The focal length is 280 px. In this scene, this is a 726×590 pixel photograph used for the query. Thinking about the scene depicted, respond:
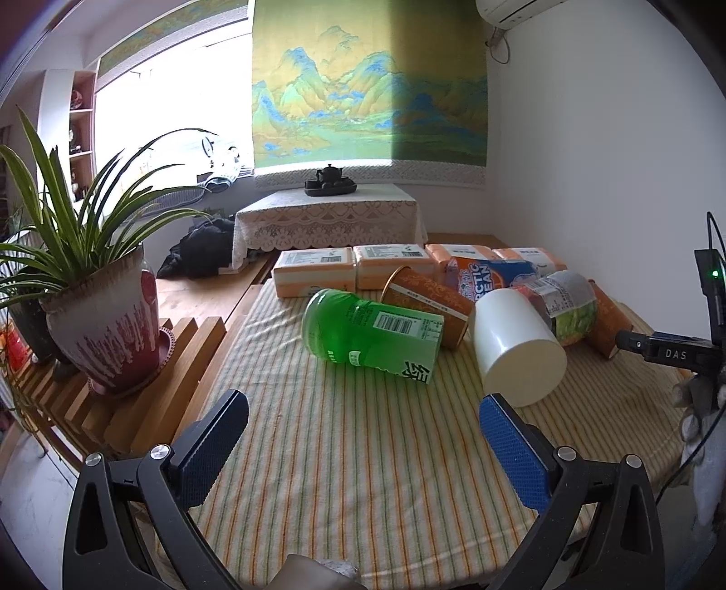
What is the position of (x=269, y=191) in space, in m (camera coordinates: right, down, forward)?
(-0.588, -0.728, 1.551)

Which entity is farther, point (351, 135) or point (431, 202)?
point (431, 202)

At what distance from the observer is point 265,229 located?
1014mm

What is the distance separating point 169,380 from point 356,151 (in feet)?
5.255

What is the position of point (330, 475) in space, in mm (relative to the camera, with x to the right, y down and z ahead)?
(-23, 114, 165)

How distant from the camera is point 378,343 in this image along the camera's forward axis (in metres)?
0.221

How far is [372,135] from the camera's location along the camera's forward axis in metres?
1.429

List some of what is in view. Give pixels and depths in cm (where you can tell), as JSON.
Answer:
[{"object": "white cup", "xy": [517, 345], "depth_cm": 17.6}, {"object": "potted plant", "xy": [105, 318]}, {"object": "green bottle", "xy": [372, 331], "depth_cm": 22.2}]

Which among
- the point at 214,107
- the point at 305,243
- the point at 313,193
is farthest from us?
the point at 214,107

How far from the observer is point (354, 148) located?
4.826 ft

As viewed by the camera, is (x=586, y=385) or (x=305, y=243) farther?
(x=305, y=243)

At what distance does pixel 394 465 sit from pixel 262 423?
0.357 ft

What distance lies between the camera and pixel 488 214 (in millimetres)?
1691

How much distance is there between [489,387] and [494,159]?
1.817 meters

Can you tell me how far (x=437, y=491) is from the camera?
0.152 metres

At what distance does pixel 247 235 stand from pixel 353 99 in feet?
3.471

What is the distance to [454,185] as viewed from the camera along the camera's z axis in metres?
1.596

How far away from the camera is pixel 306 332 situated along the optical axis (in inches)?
9.34
